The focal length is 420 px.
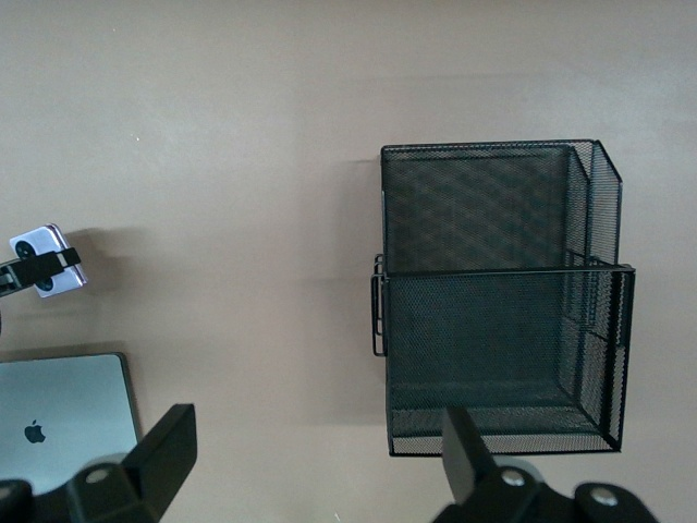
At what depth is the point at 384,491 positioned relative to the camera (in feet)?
2.064

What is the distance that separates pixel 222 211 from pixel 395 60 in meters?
0.298

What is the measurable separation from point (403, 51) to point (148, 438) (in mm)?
526

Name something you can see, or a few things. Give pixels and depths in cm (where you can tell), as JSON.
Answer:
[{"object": "black mesh basket", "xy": [501, 293]}, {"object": "laptop", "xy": [65, 418], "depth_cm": 62.0}, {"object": "lavender phone", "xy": [68, 280], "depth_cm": 52.2}]

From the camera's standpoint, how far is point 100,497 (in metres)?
0.099

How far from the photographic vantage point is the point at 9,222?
0.580 m

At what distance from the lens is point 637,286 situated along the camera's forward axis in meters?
0.564

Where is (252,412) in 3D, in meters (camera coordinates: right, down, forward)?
(-0.145, 0.218, 0.615)

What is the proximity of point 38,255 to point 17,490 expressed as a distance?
1.568 feet

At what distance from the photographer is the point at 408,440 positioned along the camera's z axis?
1.540ft

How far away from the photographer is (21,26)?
21.09 inches

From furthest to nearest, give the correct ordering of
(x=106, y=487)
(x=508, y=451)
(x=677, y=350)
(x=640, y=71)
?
(x=677, y=350)
(x=640, y=71)
(x=508, y=451)
(x=106, y=487)

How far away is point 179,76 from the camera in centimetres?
53.9

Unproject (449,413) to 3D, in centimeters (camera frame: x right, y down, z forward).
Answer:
(3.3, 5.0, 14.1)

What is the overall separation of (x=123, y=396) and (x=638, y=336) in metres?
0.735

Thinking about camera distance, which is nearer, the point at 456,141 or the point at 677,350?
the point at 456,141

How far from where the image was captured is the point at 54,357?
610mm
